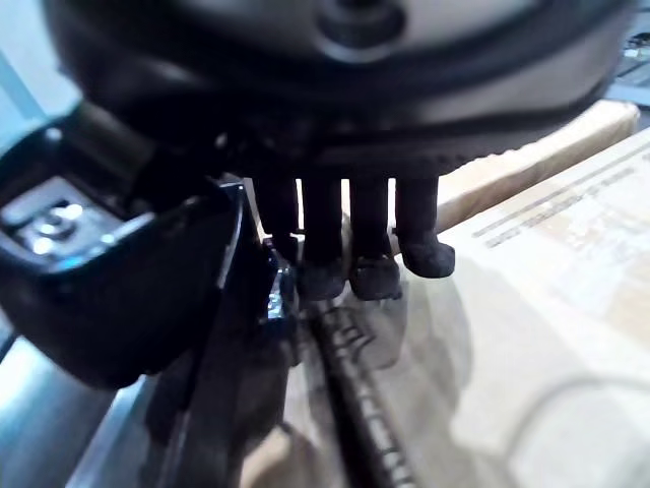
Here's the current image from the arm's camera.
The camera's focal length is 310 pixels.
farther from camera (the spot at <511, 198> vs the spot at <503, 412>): the spot at <511, 198>
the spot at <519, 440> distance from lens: 8.4 centimeters
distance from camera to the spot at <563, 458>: 7.8 centimeters
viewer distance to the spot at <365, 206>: 10.5 centimeters
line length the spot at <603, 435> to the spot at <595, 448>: 0.5 centimeters
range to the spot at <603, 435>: 8.0 centimeters
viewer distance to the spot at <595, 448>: 7.8 centimeters
